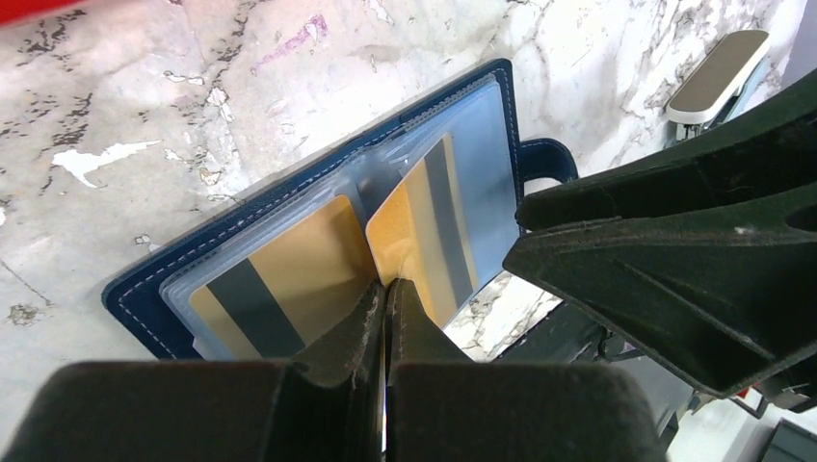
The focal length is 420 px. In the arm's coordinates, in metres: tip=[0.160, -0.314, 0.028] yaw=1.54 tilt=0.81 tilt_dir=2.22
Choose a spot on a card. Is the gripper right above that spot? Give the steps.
Card: at (415, 228)
Going straight down, the gripper lands at: (364, 270)
Gap right in the image ≈ 0.014 m
Gap up in the image ≈ 0.017 m
Image right, in the arm's axes = (cos(yaw), sin(yaw)) = (cos(1.54), sin(1.54)) = (0.031, 1.000)
Image up, in the arm's axes = (-sin(yaw), cos(yaw)) = (-1.000, 0.031)
Move = gap right * image right + gap up * image up = 0.014 * (0.031, 1.000) + 0.017 * (-1.000, 0.031) = (-0.017, 0.015) m
Goal = tip + move = (0.160, -0.314) + (-0.017, 0.015) = (0.143, -0.299) m
Distance to move = sqrt((-0.017)^2 + 0.015^2) = 0.023 m
Lined up (within 0.02 m)? 0.023 >= 0.02, so no
